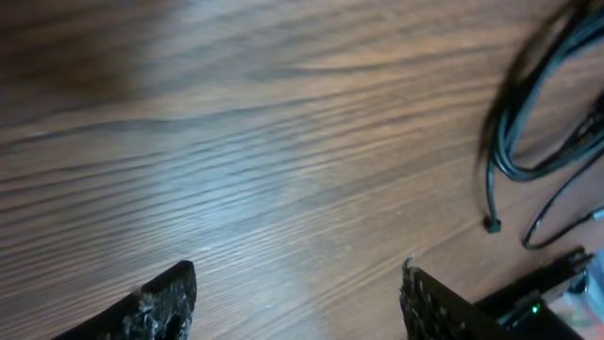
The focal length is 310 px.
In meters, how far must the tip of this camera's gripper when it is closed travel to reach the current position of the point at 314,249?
0.104

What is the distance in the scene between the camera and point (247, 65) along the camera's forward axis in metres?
0.115

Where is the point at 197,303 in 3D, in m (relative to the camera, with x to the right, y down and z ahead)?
(-0.062, 0.079, 0.181)

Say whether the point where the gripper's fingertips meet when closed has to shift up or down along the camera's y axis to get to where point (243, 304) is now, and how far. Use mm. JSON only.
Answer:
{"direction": "down", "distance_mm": 54}

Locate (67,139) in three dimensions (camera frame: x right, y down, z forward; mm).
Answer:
(-81, -11, 105)

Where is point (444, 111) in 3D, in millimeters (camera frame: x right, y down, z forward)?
(80, -33, 172)

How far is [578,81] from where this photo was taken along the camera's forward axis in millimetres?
210

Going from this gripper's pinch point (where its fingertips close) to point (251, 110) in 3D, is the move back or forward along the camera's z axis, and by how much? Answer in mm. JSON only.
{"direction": "forward", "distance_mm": 31}

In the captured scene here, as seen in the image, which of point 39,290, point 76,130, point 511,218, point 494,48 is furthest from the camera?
point 511,218

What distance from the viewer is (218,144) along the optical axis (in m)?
0.129

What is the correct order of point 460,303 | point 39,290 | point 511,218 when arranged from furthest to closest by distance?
point 511,218, point 39,290, point 460,303

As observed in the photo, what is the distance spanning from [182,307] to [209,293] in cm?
10.2

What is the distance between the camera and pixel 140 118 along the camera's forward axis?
111 millimetres

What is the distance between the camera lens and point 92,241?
130 millimetres

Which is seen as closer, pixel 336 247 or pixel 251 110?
pixel 251 110

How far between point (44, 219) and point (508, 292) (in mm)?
496

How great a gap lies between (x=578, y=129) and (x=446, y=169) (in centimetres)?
14.0

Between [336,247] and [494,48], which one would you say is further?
[336,247]

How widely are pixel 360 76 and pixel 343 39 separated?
20 millimetres

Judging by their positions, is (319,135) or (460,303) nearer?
(460,303)

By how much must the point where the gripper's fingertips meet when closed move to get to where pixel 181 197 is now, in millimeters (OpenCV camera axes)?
(-53, -22, 41)

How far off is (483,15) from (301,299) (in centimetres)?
20.7

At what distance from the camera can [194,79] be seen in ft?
0.363

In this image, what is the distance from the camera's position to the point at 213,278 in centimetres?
17.4

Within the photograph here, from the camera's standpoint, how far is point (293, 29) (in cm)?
11.4

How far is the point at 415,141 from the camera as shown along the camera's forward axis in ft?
0.580

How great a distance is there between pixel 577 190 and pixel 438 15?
1.015 feet
